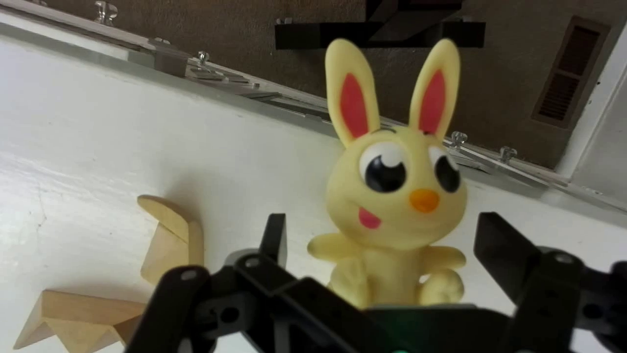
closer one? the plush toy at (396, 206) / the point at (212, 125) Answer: The plush toy at (396, 206).
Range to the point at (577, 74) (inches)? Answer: 45.7 inches.
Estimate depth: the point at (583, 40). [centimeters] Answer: 113.5 centimeters.
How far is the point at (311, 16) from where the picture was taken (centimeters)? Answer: 109.7 centimeters.
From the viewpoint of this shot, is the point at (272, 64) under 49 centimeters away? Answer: No.
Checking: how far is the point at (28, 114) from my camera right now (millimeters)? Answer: 168 millimeters.
